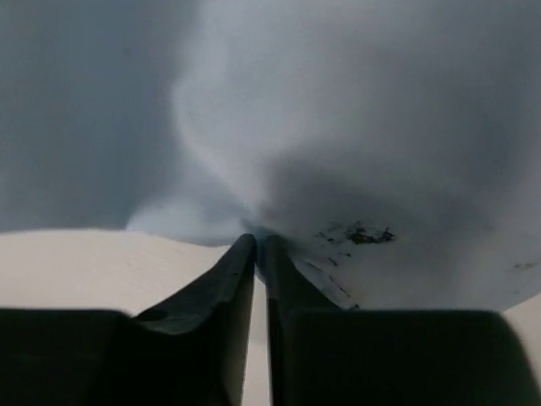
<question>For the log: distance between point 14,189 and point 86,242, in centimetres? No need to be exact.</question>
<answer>4 cm</answer>
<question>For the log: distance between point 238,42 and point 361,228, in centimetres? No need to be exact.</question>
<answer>7 cm</answer>
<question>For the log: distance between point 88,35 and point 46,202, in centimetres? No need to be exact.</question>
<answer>7 cm</answer>
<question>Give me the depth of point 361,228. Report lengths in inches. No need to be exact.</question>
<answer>5 in</answer>
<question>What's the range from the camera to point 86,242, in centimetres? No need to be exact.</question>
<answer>17 cm</answer>
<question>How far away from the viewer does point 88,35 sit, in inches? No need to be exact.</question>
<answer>5 in</answer>
